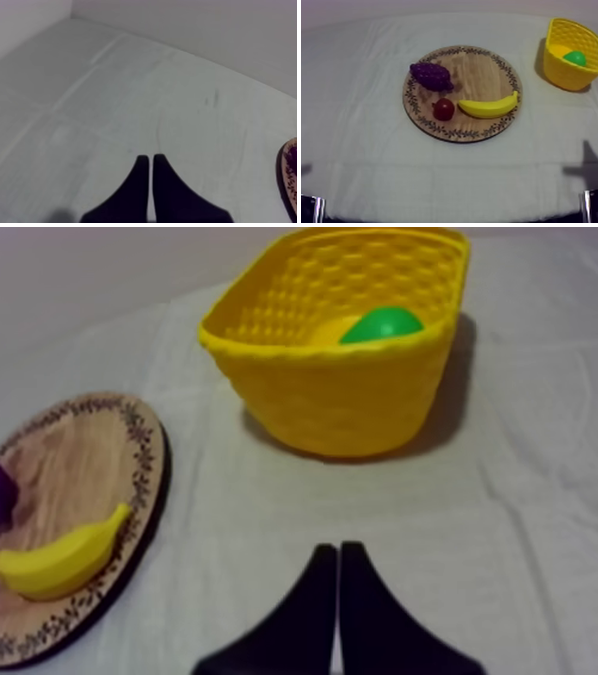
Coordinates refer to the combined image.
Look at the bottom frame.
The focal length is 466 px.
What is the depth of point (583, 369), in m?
0.37
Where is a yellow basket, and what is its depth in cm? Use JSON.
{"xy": [335, 394], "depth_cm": 28.2}
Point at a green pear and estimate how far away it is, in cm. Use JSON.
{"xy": [380, 324], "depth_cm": 35.8}
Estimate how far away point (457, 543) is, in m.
0.28
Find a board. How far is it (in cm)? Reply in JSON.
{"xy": [73, 465], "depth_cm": 37.8}
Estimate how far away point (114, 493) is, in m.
0.34
